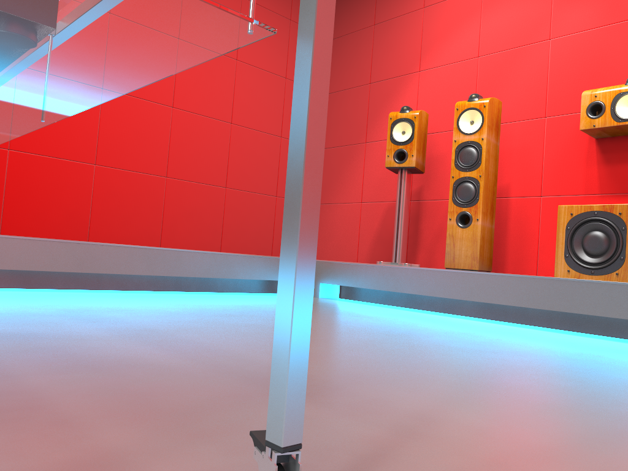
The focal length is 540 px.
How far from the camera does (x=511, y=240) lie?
138 inches

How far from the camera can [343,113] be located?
4727 millimetres

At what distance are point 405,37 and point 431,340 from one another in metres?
3.11

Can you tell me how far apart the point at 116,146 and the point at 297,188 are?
338cm

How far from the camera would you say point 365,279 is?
3.34m

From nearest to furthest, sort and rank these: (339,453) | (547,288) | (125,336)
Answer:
1. (339,453)
2. (125,336)
3. (547,288)

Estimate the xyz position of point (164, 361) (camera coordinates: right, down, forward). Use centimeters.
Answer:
(-33, 27, 118)

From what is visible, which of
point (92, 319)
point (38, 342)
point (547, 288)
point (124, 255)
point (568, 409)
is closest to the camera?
point (568, 409)

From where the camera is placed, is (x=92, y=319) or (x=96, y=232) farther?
(x=96, y=232)

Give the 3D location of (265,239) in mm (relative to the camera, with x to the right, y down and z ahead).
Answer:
(-393, 33, 4444)

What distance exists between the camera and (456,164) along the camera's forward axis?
10.5 ft

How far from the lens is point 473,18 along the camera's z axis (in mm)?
3861

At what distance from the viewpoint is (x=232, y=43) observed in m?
0.60

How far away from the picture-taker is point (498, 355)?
65.1 inches

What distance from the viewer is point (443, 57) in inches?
158

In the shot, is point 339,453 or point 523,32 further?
point 523,32

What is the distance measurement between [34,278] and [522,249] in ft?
9.22

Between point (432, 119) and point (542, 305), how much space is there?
193 cm

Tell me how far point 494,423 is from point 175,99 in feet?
11.4

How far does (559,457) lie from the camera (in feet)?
2.45

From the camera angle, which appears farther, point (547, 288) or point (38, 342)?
point (547, 288)

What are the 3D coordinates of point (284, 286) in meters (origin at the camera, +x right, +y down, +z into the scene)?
(-0.03, 0.05, 0.50)

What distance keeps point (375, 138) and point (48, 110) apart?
11.9 ft
